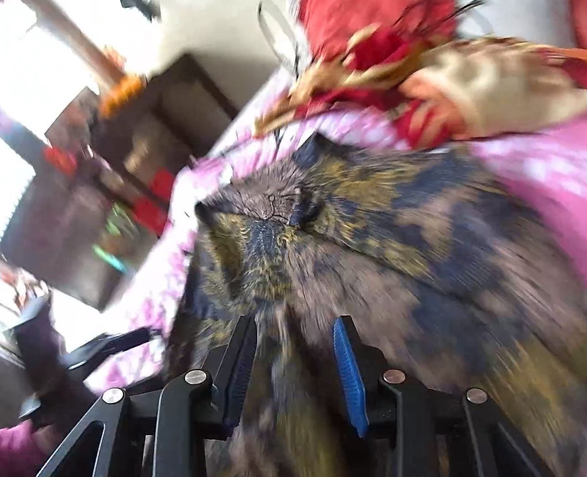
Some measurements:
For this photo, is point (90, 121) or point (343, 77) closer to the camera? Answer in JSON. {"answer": "point (343, 77)"}
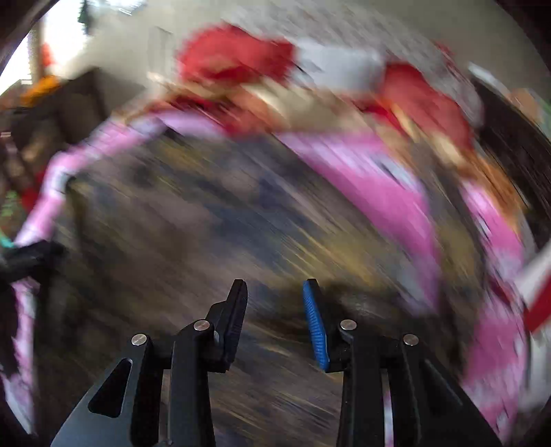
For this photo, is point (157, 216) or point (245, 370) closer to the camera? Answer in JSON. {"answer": "point (245, 370)"}
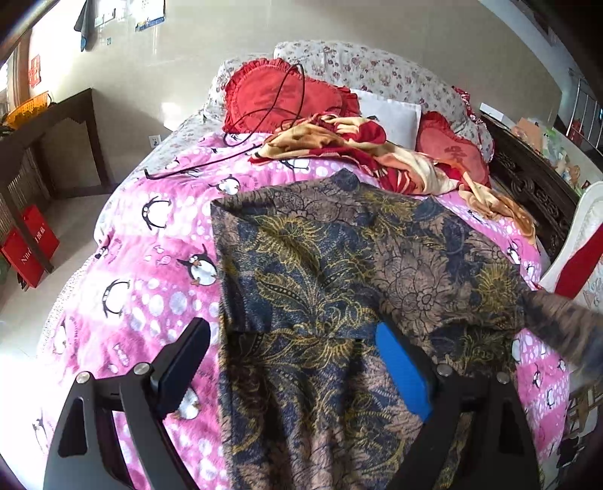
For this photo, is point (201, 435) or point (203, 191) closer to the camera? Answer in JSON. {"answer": "point (201, 435)"}
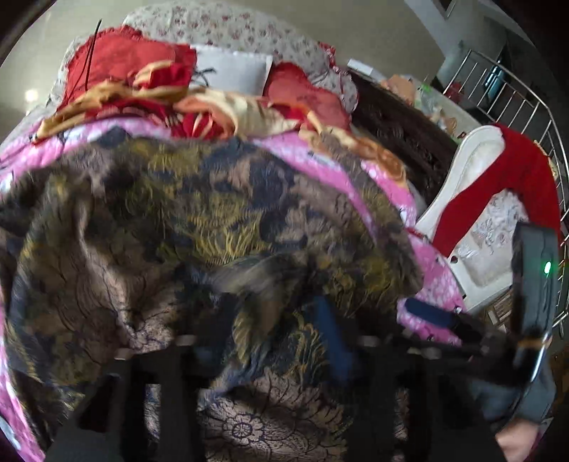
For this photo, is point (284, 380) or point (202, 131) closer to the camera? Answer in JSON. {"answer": "point (284, 380)"}
